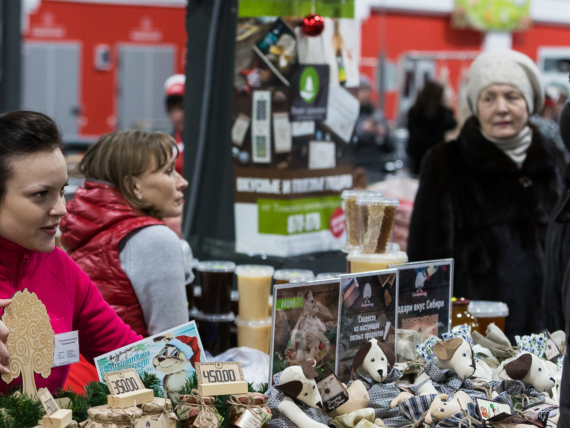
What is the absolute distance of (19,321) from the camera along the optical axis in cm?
175

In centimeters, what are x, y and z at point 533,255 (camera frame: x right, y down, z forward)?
(90, 15, 349)

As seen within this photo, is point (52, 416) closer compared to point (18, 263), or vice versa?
point (52, 416)

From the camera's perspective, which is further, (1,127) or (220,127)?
(220,127)

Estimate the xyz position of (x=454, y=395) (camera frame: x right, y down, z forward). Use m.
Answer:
(0.36, 0.39, 2.04)

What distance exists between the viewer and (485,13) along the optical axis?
1602cm

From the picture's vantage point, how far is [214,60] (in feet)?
11.8

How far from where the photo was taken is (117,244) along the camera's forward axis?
2.62 m

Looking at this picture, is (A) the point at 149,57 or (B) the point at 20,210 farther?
(A) the point at 149,57

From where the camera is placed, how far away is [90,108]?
12709mm

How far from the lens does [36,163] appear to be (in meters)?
1.94

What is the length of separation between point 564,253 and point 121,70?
1125 centimetres

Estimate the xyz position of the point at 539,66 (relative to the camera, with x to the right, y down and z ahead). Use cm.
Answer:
(441, -256, 1667)

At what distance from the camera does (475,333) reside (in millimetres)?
2472

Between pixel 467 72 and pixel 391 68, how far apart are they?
1157 cm

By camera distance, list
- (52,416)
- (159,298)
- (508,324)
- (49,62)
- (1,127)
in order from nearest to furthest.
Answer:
(52,416)
(1,127)
(159,298)
(508,324)
(49,62)

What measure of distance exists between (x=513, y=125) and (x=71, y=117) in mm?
9776

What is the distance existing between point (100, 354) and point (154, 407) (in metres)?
0.66

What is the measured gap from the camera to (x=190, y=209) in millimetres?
3691

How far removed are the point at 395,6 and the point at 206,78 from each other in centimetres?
1201

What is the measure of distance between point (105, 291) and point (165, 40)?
1117cm

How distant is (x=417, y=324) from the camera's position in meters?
2.31

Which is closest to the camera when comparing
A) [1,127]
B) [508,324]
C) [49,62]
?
[1,127]
